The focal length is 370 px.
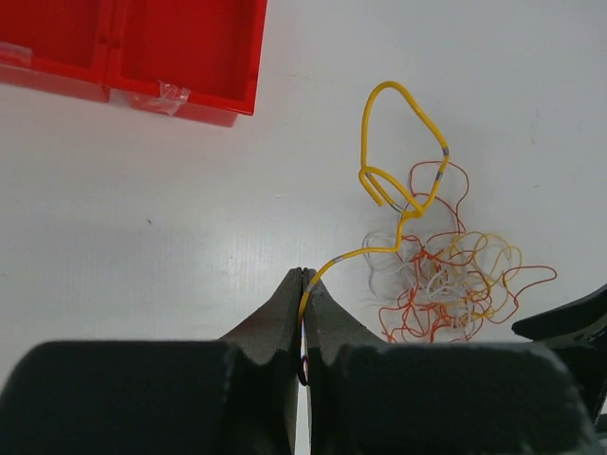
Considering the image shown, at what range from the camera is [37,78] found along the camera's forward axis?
31.6 centimetres

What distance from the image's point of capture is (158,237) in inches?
14.61

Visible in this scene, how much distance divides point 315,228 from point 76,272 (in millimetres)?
243

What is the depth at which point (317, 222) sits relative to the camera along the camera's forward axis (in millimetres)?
426

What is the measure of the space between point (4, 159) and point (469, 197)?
51.7cm

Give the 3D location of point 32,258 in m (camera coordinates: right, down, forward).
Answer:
(-0.250, 0.023, 0.336)

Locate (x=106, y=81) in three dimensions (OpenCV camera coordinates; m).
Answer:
(-0.157, -0.120, 0.290)

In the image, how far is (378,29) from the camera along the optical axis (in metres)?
0.459

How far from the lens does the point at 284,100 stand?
1.367 feet

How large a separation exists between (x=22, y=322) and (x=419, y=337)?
42.4 cm

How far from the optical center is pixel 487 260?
1.653 feet

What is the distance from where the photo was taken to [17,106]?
0.335m

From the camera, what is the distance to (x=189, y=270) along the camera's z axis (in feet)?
1.246

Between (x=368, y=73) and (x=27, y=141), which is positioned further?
(x=368, y=73)

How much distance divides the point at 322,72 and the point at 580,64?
437 millimetres

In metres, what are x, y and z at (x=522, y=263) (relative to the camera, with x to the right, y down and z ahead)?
(0.307, 0.043, 0.524)

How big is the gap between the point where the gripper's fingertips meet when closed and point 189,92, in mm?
230

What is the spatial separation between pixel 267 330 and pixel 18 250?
353mm

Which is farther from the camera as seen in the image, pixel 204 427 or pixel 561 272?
pixel 561 272

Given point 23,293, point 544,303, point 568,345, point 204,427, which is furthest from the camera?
point 544,303

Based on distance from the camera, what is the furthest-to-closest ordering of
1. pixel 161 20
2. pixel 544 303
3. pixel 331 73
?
pixel 544 303, pixel 331 73, pixel 161 20

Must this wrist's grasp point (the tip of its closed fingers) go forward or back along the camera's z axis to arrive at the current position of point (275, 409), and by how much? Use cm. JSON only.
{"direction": "back", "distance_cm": 9.3}

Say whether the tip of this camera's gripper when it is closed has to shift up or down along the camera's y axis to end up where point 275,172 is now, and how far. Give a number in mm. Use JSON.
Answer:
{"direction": "up", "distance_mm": 85}

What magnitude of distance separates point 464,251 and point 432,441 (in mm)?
503

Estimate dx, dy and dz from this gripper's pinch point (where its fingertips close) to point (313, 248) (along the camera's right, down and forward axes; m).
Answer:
(0.010, 0.000, 0.274)

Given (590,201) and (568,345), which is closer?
(568,345)

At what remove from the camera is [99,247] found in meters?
0.354
